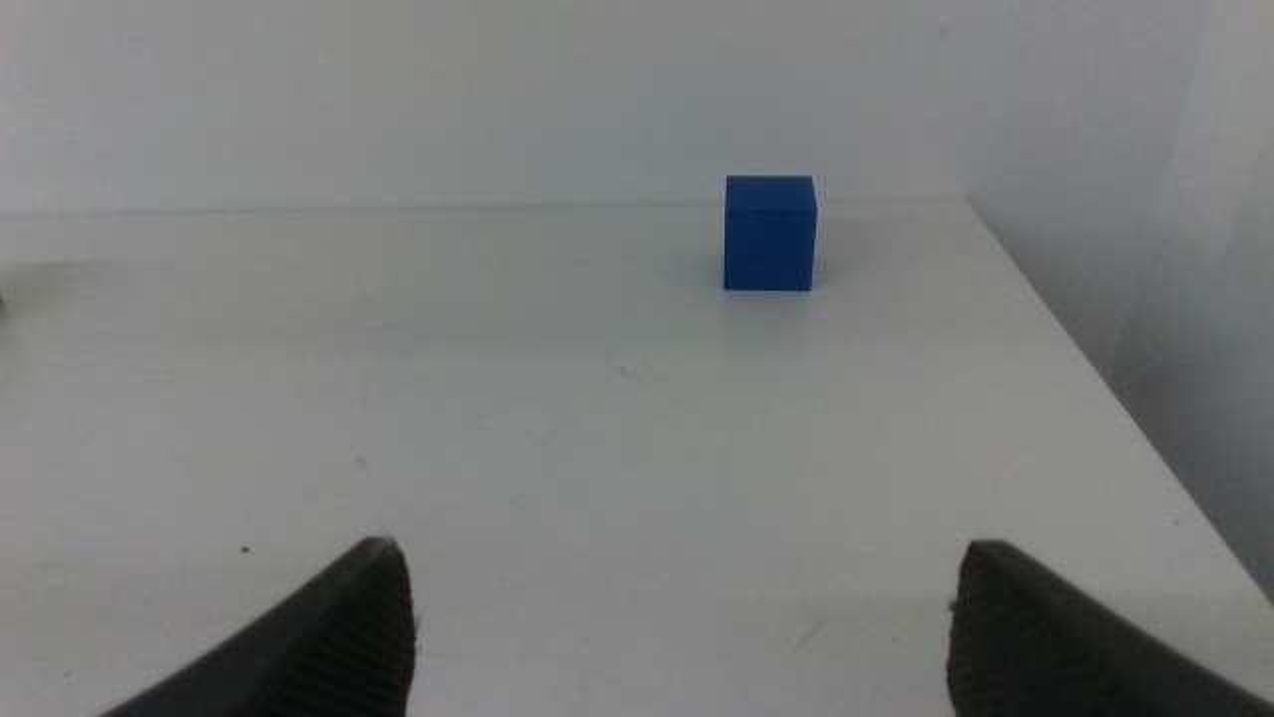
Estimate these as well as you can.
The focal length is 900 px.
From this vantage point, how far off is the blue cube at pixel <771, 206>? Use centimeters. 48.9 cm.
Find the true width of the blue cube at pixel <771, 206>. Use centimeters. 4.9 cm.
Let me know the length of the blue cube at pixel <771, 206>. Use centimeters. 6.9 cm.
